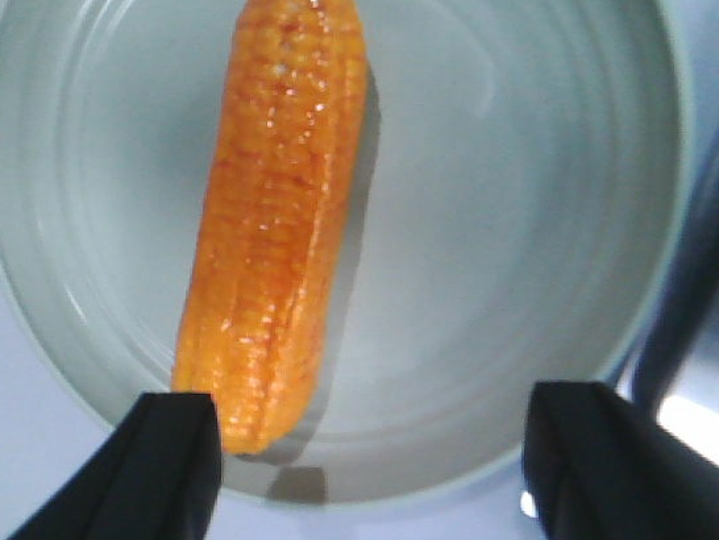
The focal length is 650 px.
[request] Need the farther of pixel <616, 536> and pixel <29, 81> from the camera.
[reply] pixel <29, 81>
[request] I want to know how far pixel <694, 519> is from the camera. (Unit: centimeters) Roughly is fine. Spell it out.
[reply] eight centimetres
[request] Please tell me the depth of pixel <591, 175> as seen from the camera. (Unit: centimeters) Roughly is fine. Spell it out.
[reply] eighteen centimetres
[request] In this picture, how far from the camera is pixel <661, 472>? (Unit: centimeters) Roughly is fine. Spell it out.
[reply] eight centimetres
[request] For this image, determine the depth of pixel <319, 117>. (Unit: centimeters) Roughly is fine. Spell it out.
[reply] sixteen centimetres
[request] How far away from the viewer does pixel <537, 435> sit? (Unit: centimeters) Roughly is fine. Spell it out.
[reply] eleven centimetres
